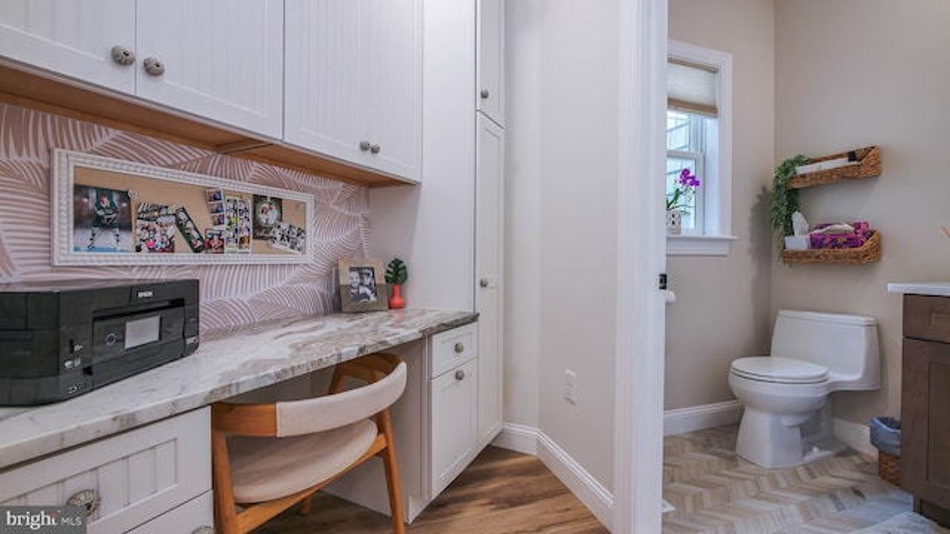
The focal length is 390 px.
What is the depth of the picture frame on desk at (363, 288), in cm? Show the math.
Edges: (362, 258), (362, 312)
True size ~ 23.3 cm
Size in the image = 312 - 258 = 54 px
Depth = focal length * true size / size in the image = 390 * 23.3 / 54 = 168.3 cm
